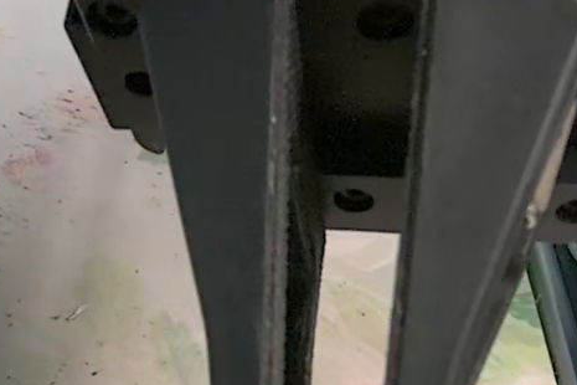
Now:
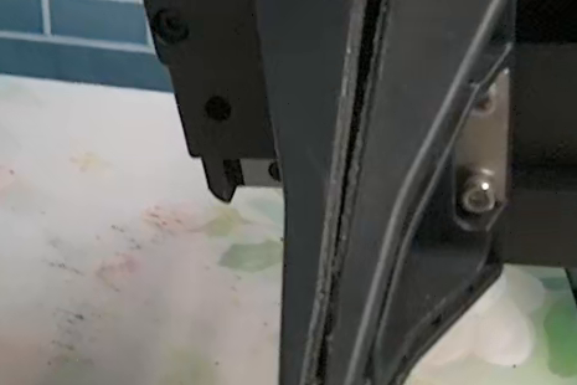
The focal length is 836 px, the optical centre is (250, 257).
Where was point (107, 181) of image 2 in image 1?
[14, 59]
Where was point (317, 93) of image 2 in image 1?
moved
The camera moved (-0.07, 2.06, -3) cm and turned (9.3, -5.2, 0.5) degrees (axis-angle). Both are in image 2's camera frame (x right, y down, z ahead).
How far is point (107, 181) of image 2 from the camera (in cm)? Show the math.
Same point in image 1: (14, 59)
Lens distortion: small, but non-square pixels can throw off triangulation
Estimated depth: about 55.0 cm
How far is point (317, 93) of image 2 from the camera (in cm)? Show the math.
Same point in image 1: it moved, so can't triangulate
Estimated depth: about 13.3 cm
